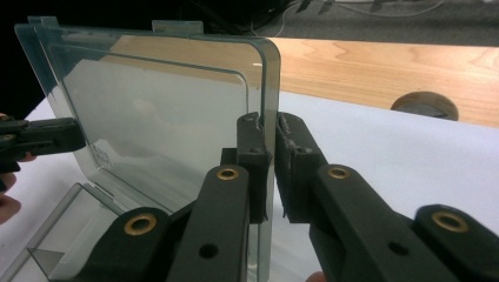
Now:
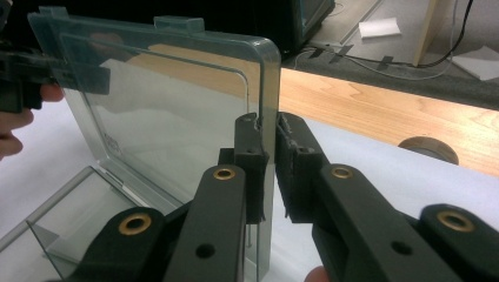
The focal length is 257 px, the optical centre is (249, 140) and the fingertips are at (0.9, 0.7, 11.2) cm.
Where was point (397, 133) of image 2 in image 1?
[389, 92]
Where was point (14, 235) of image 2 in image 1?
[17, 266]
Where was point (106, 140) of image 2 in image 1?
[95, 153]
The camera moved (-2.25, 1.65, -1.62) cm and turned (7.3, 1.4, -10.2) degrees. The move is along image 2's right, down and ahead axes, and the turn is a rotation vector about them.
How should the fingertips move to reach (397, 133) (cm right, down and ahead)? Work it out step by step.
In image 1: (389, 92)
Lens distortion: small
Without the rotation = (389, 92) rotated by (-7.3, -1.4, 10.2) degrees = (383, 150)
Parallax in y = 150 - 133 = 17 px
Pixels from centre = 150 - 140 = 10 px
Depth = (focal length * move down - pixels from centre * move ahead) / parallax = (257 * 1.65 - 10 * (-1.62)) / 17 = (424.05 - (-16.2)) / 17 = 440.25 / 17 = 25.9 cm
Right of the camera ≈ 15.1 cm
Down from the camera ≈ -0.8 cm
From the fingertips = (right, down, depth) - fingertips = (15.1, -0.8, 25.9) - (0.9, 0.7, 11.2) = (14.2, -1.5, 14.7) cm
Between the fingers? no
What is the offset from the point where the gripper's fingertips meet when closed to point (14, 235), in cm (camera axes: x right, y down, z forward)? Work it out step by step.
In image 1: (17, 266)
Lens distortion: small
Without the rotation = (17, 266) rotated by (-7.3, -1.4, 10.2) degrees = (-34, 264)
Parallax in x = -34 - 14 = -48 px
Pixels from centre = -34 - 249 = -283 px
Depth = (focal length * move right - pixels from centre * move ahead) / parallax = (257 * (-2.25) - (-283) * (-1.62)) / (-48) = (-578.25 - 458.46) / (-48) = -1036.71 / (-48) = 21.6 cm
Right of the camera ≈ -19.9 cm
Down from the camera ≈ 8.1 cm
From the fingertips = (right, down, depth) - fingertips = (-19.9, 8.1, 21.6) - (0.9, 0.7, 11.2) = (-20.8, 7.4, 10.4) cm
Between the fingers? no
